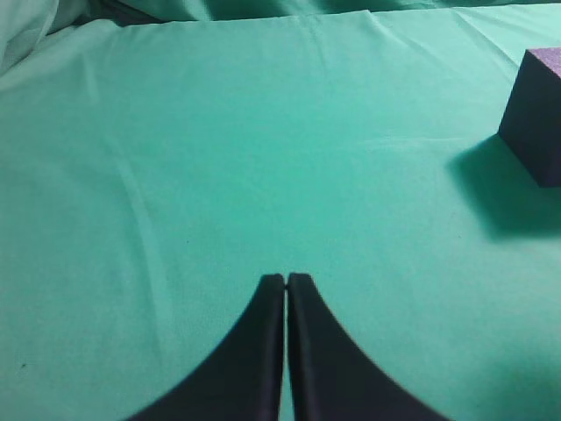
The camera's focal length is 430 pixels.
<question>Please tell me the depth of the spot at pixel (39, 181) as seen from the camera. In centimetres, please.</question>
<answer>About 36.6 cm</answer>
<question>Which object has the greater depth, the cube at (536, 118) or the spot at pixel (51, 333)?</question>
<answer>The cube at (536, 118)</answer>
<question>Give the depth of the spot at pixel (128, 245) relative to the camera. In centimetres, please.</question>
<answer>About 31.1 cm</answer>
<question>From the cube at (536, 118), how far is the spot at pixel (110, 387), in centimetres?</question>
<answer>About 34.0 cm</answer>
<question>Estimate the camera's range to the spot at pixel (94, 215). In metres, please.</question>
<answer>About 0.336 m</answer>
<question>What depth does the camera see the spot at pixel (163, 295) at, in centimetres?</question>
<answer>About 27.8 cm</answer>
